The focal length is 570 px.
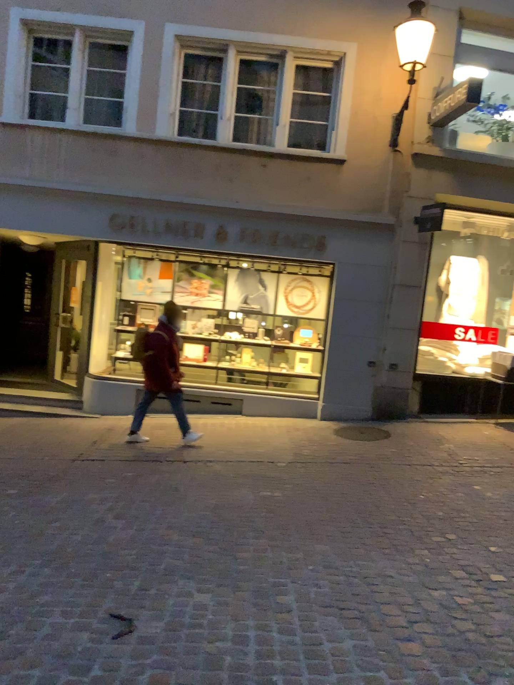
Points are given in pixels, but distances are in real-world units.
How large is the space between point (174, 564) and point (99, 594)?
19.9 inches

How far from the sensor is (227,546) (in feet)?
11.9

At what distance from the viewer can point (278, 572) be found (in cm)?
323

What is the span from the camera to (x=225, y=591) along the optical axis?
2.97 m

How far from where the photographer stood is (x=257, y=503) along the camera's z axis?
4.55m

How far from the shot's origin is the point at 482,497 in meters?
4.78

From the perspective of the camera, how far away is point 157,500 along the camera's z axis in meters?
4.52

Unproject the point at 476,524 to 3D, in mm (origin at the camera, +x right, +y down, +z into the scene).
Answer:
(1597, 1373, 4125)

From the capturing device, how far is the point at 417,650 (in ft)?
8.15

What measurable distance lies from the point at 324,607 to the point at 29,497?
2735mm

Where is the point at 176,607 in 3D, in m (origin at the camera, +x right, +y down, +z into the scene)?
(-0.39, 1.34, 2.79)

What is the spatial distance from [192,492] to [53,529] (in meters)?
1.28

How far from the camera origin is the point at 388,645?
2523 mm

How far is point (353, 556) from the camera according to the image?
3498 mm

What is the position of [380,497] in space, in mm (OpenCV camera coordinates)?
(1029, 1350, 4723)
